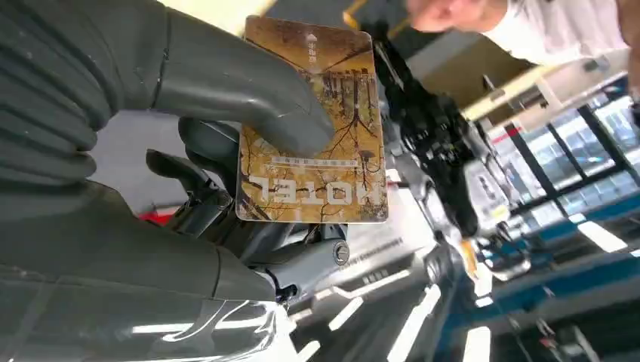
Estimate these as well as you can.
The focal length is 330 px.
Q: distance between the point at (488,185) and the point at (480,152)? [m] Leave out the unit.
0.3
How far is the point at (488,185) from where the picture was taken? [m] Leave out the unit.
1.7
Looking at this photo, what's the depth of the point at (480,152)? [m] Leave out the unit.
1.9
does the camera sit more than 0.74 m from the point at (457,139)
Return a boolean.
true
